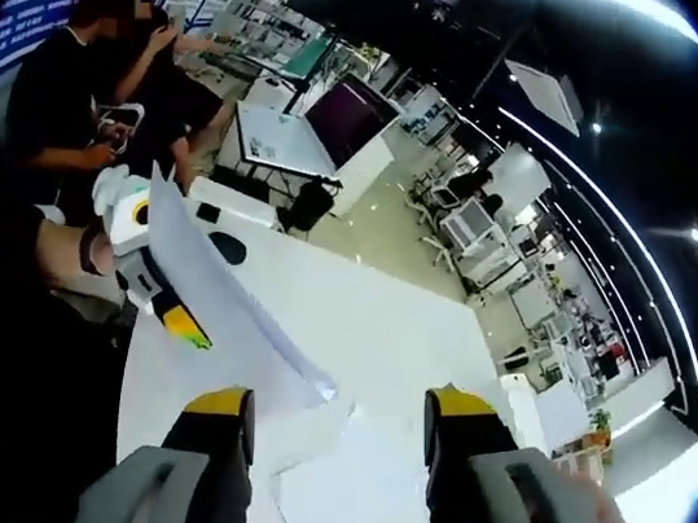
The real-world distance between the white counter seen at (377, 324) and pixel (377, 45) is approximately 0.8 meters.
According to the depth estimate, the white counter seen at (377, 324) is 0.7 meters from the camera.
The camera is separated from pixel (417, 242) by 3.4 meters.
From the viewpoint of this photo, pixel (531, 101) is 2.5 meters away.
